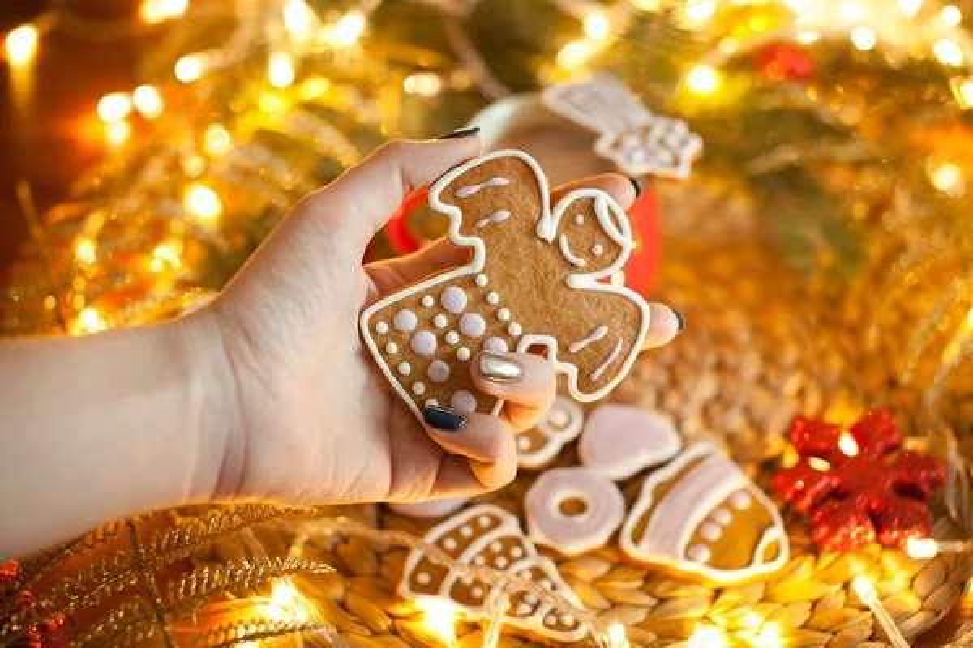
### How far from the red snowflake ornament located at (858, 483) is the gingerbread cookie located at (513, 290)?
Just about 15.8 cm.

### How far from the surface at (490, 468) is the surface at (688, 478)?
Just about 11.2 cm.

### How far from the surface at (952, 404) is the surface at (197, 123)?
Just about 35.8 cm.

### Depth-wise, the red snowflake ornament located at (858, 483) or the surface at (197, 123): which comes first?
Should be the red snowflake ornament located at (858, 483).

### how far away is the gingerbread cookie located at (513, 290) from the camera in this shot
The gingerbread cookie located at (513, 290) sits about 46.0 cm away.

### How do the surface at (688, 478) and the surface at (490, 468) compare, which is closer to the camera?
That's the surface at (490, 468).

